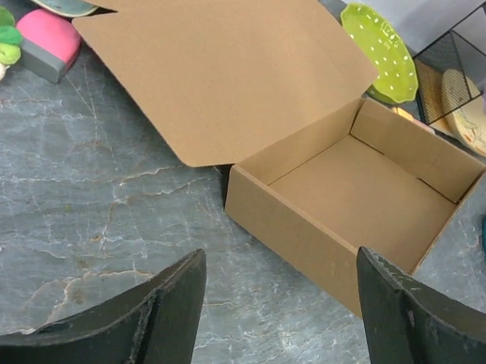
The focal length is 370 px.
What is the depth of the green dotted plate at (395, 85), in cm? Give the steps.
Actual size ≈ 19.0 cm
Edges: (362, 5), (401, 102)
Size in the image = √((401 - 362)² + (102 - 5)²) = 105 px
Distance from the camera = focal length · actual size / size in the image = 370 · 19.0 / 105 = 67.0 cm
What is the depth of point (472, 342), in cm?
6.0
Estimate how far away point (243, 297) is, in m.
0.355
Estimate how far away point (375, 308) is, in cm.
12.1
